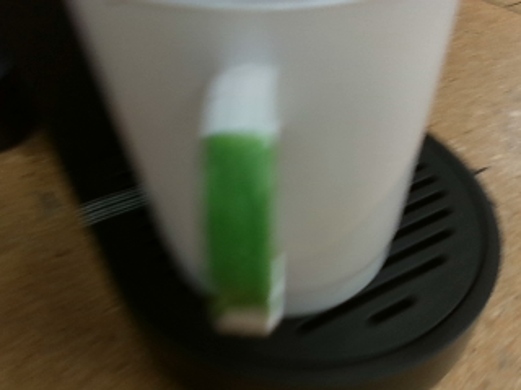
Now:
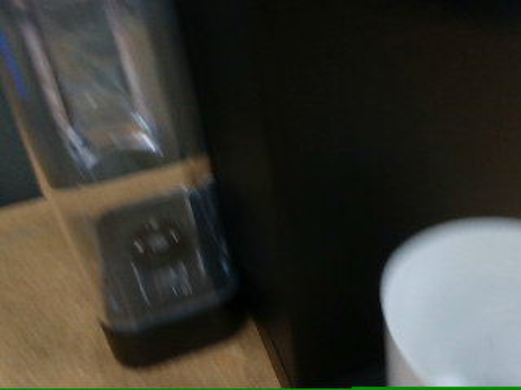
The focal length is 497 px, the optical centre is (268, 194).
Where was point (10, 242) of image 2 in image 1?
out of view
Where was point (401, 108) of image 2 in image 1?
out of view
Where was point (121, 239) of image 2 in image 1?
out of view
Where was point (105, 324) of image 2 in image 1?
out of view
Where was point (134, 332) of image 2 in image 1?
out of view
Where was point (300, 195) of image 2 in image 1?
out of view
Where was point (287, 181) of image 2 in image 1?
out of view
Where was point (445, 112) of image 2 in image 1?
out of view
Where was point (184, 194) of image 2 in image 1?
out of view
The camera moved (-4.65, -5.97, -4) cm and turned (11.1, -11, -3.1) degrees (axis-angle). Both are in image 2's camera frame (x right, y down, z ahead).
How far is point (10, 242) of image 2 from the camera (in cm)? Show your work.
In image 1: out of view, so can't triangulate
Estimated depth ≈ 37.5 cm
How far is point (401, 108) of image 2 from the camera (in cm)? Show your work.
In image 1: out of view, so can't triangulate
Estimated depth ≈ 15.5 cm
